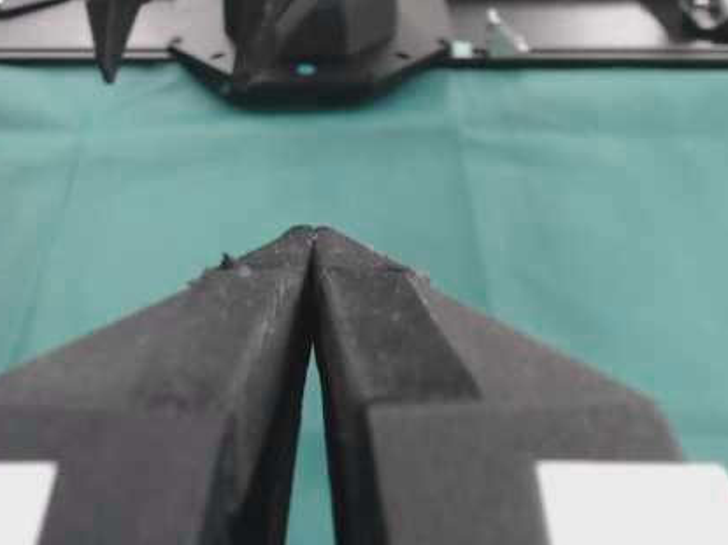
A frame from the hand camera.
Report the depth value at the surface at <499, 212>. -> roughly 61.5 centimeters
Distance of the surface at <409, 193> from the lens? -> roughly 62.6 centimeters
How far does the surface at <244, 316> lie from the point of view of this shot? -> roughly 8.6 centimeters
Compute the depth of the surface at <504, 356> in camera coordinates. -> roughly 7.8 centimeters
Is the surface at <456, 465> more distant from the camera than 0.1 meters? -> no
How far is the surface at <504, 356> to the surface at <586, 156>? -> roughly 60.1 centimeters
